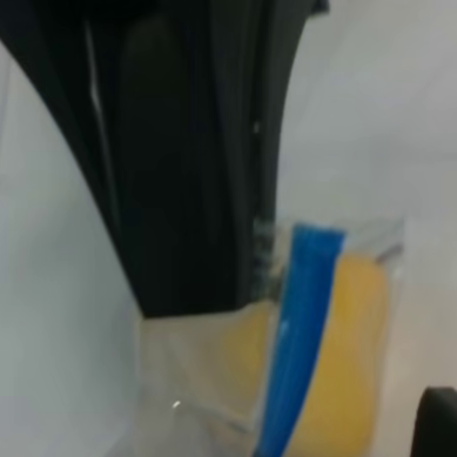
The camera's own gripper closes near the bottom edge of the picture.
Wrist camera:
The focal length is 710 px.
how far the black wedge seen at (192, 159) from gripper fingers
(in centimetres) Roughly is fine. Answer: 5 cm
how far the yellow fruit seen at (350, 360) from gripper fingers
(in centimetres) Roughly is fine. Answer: 16 cm
